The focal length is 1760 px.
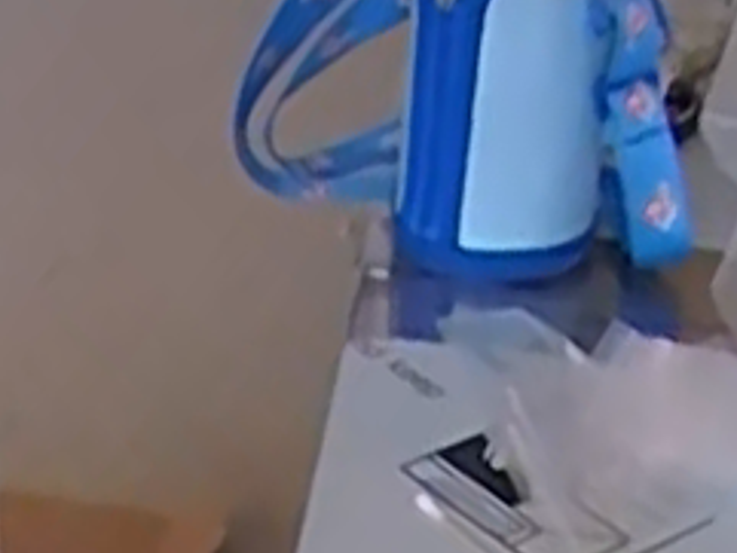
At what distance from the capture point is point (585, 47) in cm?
76.8

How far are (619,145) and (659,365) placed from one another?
11.5 cm

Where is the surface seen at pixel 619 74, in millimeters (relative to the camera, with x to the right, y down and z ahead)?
(109, -88, 762)

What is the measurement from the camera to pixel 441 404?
707mm

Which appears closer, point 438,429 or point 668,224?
point 438,429

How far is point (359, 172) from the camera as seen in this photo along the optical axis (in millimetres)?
881

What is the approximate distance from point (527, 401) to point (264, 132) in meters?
0.256

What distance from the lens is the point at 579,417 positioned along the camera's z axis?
2.248ft

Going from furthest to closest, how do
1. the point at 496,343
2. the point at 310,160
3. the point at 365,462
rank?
the point at 310,160, the point at 496,343, the point at 365,462

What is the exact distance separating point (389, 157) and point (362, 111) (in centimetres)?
2.7

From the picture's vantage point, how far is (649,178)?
77.1 cm

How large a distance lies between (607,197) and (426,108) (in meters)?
0.104

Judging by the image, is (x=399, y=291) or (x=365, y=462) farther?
(x=399, y=291)

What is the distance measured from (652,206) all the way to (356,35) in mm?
184

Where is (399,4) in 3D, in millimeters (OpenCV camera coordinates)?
(15, -130, 842)

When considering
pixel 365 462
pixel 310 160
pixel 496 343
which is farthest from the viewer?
pixel 310 160

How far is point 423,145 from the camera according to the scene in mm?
793

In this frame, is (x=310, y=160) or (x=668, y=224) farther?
(x=310, y=160)

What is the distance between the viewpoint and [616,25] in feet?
2.477

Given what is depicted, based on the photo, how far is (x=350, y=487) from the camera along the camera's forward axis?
66.0 cm

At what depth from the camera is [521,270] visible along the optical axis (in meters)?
0.807

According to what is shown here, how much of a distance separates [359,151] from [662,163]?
20.7 centimetres

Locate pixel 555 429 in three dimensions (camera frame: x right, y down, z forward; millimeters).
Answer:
(72, 59, 677)
